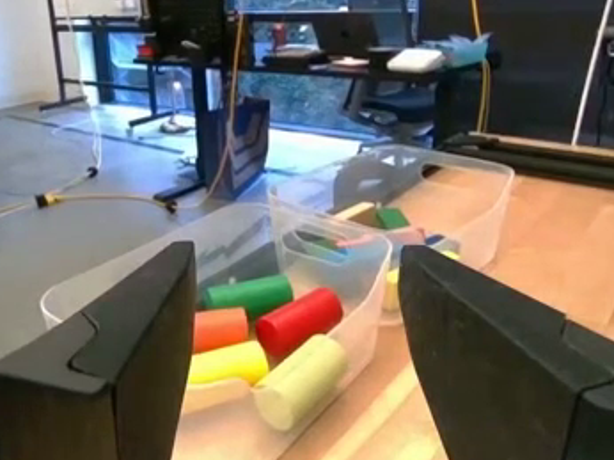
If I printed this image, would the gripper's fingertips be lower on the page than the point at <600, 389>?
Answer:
no
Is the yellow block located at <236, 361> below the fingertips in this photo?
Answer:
yes
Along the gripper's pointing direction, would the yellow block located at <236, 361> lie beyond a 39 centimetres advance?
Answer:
no
